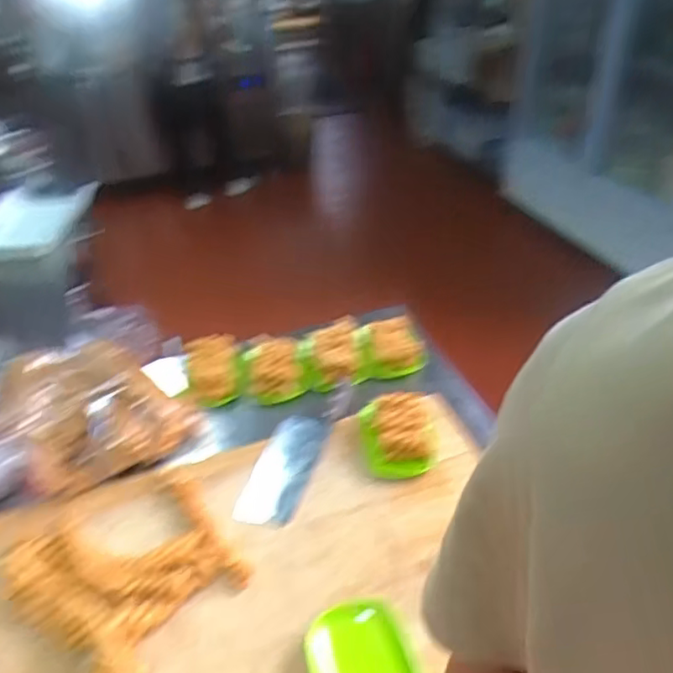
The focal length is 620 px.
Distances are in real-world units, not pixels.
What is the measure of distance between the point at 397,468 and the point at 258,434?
26.8cm

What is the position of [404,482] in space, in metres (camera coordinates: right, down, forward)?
(0.106, 0.228, 0.967)

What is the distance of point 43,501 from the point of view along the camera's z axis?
969mm

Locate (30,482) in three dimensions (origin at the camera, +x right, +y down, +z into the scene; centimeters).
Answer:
(-47.6, 22.7, 96.2)

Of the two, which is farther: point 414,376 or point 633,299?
point 414,376

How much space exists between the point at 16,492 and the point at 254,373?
43.6 centimetres

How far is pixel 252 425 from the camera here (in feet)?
3.623

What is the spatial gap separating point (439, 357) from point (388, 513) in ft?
1.237

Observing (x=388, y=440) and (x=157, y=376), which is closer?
(x=388, y=440)

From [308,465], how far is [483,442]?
0.312 m

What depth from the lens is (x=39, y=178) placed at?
236.9cm

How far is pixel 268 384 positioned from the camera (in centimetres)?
116.5

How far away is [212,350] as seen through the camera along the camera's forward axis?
122.7 cm

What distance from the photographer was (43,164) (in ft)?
7.989

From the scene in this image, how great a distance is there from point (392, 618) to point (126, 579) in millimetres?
363

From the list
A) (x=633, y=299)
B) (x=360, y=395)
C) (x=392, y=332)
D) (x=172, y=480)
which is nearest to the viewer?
(x=633, y=299)

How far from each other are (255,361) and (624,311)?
40.00 inches

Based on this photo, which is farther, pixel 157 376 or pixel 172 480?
pixel 157 376

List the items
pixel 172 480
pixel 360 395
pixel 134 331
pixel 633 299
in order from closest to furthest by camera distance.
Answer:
1. pixel 633 299
2. pixel 172 480
3. pixel 360 395
4. pixel 134 331

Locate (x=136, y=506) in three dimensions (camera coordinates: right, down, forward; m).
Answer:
(-0.312, 0.265, 0.962)

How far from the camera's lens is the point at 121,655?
0.739 meters

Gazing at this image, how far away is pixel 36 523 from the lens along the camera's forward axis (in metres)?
0.930

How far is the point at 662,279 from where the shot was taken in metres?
0.210
